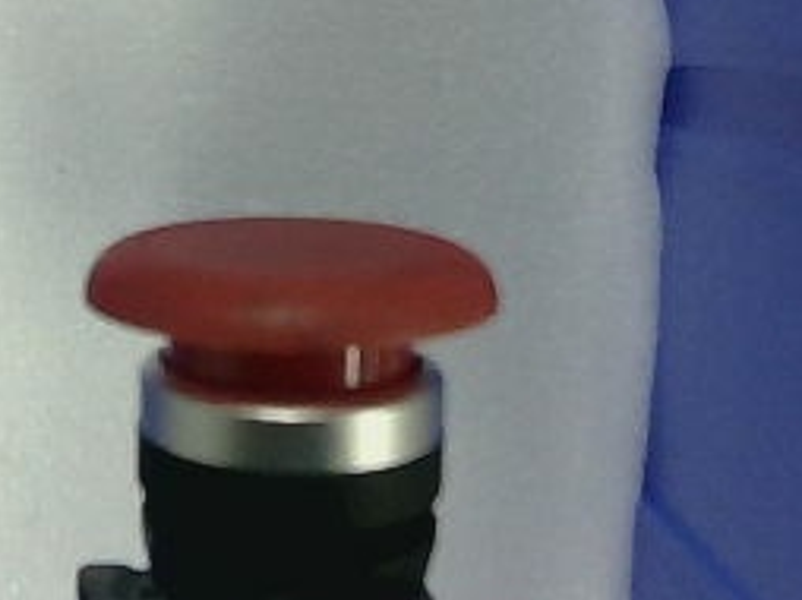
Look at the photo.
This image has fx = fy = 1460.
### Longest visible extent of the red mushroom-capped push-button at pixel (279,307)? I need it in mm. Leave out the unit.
44

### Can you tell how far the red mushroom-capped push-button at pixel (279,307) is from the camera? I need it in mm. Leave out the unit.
155

